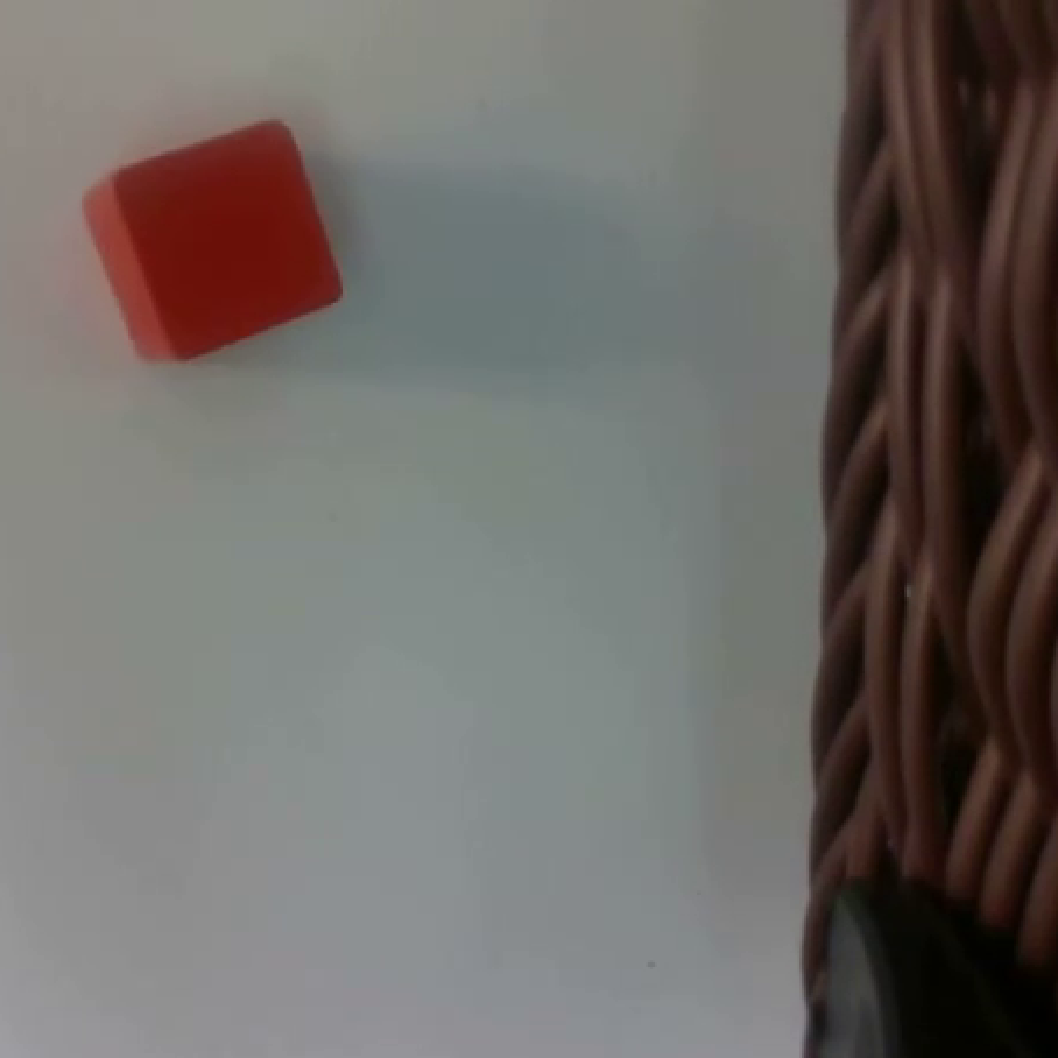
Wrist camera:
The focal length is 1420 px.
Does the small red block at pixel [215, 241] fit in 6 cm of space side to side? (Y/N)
Y
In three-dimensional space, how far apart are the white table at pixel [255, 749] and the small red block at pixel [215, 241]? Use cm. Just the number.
9.4
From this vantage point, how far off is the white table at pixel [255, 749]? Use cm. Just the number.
26.2
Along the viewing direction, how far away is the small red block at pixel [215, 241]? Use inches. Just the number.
8.6
